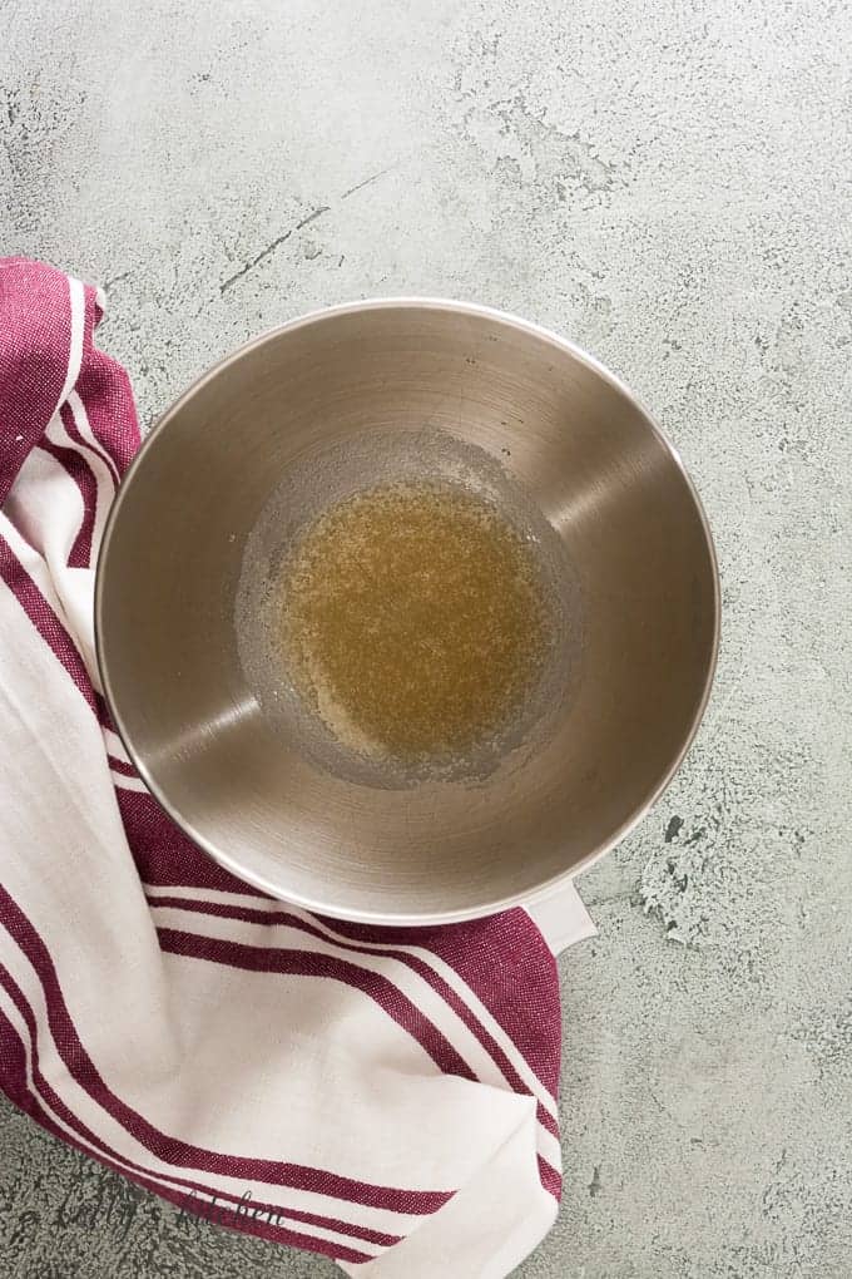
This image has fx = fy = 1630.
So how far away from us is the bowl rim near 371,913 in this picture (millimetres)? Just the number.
595
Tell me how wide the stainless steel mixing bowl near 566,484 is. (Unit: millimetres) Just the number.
233
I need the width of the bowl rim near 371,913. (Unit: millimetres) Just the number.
223
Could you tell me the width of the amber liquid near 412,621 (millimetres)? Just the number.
107
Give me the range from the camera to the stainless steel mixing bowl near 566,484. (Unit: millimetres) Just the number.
630
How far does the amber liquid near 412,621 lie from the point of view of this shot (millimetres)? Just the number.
629
